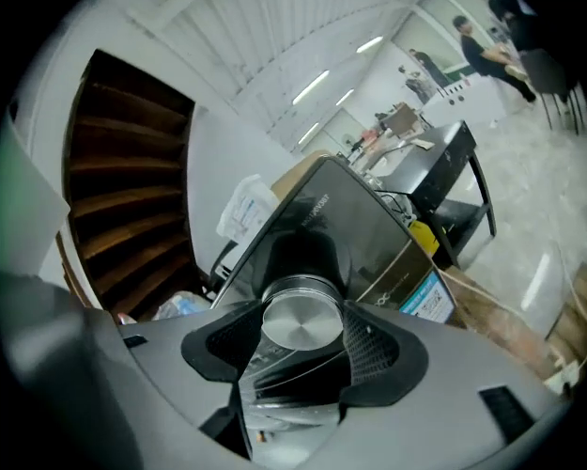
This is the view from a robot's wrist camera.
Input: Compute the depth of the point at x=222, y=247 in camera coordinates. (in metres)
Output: 1.65 metres or so.
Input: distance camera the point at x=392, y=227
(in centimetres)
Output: The depth is 9 centimetres.
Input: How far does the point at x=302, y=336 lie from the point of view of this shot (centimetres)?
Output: Looks like 9 centimetres.
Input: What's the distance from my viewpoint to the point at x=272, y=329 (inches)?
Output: 3 inches, roughly.
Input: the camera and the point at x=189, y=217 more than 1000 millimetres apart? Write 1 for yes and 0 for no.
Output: 1
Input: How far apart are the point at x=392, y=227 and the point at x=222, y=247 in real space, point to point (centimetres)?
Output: About 184 centimetres apart.
